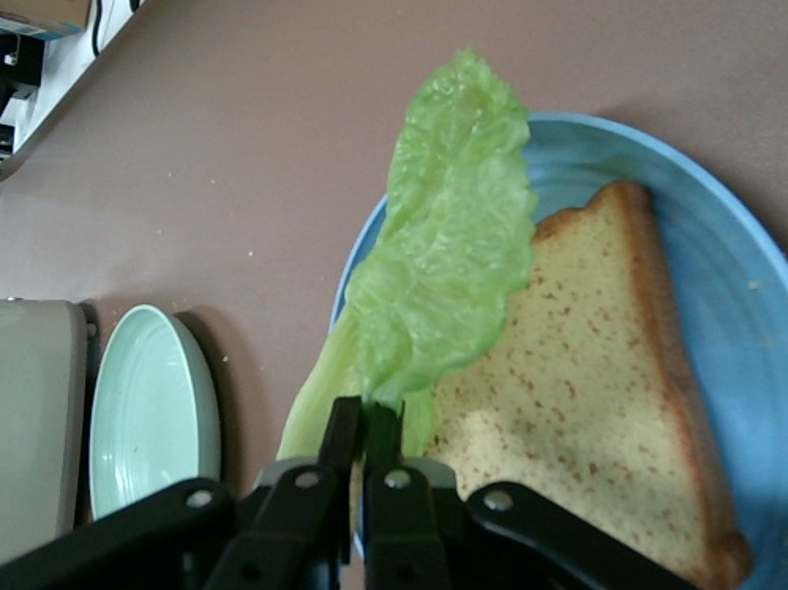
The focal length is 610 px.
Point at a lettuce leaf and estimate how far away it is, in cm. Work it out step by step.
Location: (427, 294)
Opposite edges: (369, 251), (505, 303)
Size in pixels = sqrt((505 - 369)^2 + (303 - 251)^2) = 146 px
True size: about 3.5 cm
Depth = focal length * true size / size in pixels = 610 * 3.5 / 146 = 14.6 cm
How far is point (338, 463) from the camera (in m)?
0.127
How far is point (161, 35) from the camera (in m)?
0.550
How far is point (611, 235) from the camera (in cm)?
18.6
